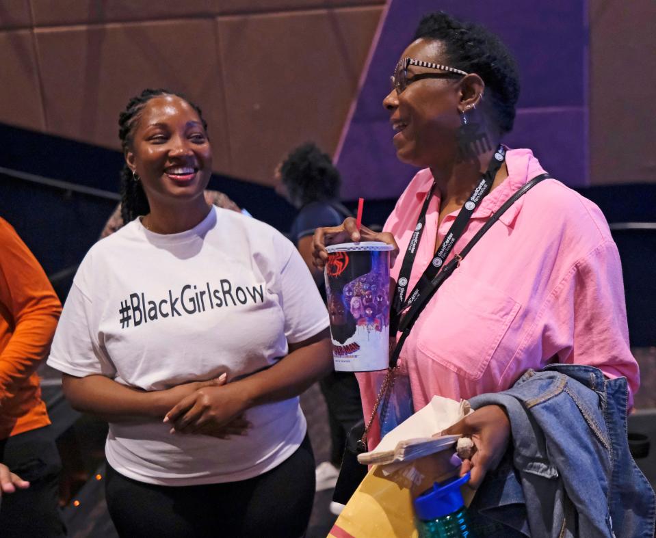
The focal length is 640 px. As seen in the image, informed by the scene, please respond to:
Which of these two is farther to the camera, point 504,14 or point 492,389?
point 504,14

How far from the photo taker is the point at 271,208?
491cm

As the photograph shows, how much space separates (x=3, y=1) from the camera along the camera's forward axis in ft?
15.0

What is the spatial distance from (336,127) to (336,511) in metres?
2.80

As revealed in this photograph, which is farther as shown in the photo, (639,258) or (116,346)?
(639,258)

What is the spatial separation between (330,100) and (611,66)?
1967 millimetres

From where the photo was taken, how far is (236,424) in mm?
1449

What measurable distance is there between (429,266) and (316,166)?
2074 mm

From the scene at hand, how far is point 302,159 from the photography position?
3297 millimetres

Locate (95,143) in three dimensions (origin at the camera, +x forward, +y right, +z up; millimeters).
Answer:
(4828, -1744, 944)

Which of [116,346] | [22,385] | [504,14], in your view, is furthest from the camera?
[504,14]

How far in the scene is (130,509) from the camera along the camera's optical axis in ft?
4.78

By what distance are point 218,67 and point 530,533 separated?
4.16 meters

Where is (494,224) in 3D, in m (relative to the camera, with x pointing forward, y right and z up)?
(1.17, 0.30, 0.08)

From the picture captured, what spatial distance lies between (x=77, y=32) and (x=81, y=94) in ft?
1.41

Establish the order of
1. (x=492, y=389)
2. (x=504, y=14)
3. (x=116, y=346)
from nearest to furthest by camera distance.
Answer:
(x=492, y=389) < (x=116, y=346) < (x=504, y=14)

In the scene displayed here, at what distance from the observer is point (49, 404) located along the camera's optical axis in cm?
336

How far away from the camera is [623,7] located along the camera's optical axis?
4.38 meters

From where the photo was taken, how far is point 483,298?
1.10 m

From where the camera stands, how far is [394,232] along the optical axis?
55.1 inches

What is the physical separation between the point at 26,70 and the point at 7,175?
2.69 ft

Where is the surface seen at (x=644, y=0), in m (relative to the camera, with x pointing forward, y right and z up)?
(4.35, 2.14, 1.82)

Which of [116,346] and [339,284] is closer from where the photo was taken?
[339,284]
